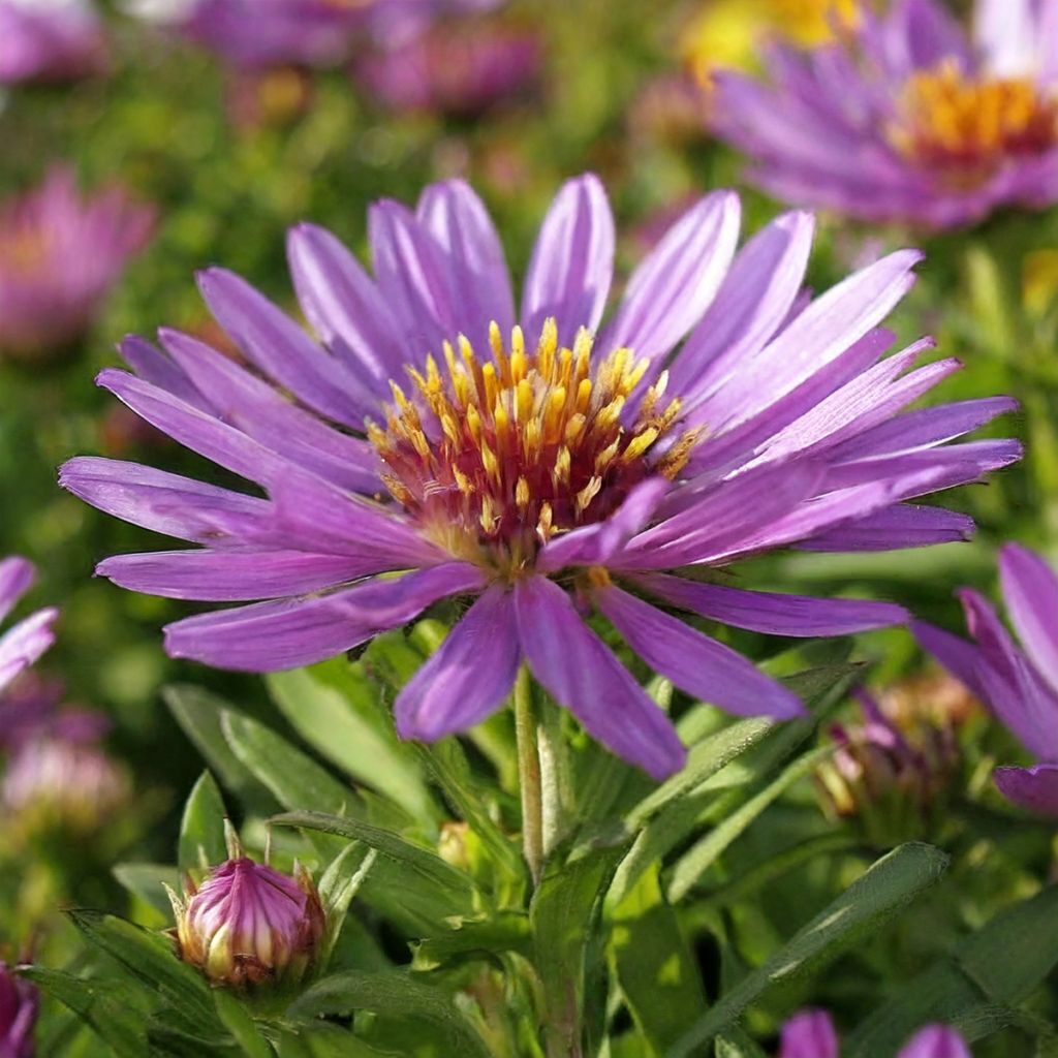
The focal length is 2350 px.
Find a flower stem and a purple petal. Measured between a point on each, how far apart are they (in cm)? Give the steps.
Flower stem: at (529, 774), depth ≈ 10.2 cm
Purple petal: at (314, 622), depth ≈ 9.6 cm
Gap across the image ≈ 1.1 cm
Depth gap = 10.2 - 9.6 = 0.6 cm
Straight-line distance = sqrt(gap across the image^2 + depth gap^2) = sqrt(1.1^2 + 0.6^2) = 1.3 cm
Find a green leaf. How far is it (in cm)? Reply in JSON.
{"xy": [389, 849], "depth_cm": 9.7}
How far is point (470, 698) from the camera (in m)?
0.091
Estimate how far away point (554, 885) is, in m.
0.098
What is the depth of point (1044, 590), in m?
0.113
